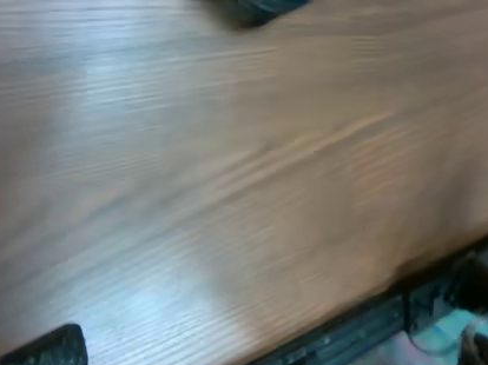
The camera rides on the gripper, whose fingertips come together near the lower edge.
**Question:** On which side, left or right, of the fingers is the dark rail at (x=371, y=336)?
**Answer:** Right

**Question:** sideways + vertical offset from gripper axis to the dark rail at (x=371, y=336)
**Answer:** Right: 10.8 centimeters and down: 24.6 centimeters

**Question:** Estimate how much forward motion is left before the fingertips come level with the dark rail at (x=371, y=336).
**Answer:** 26.0 centimeters

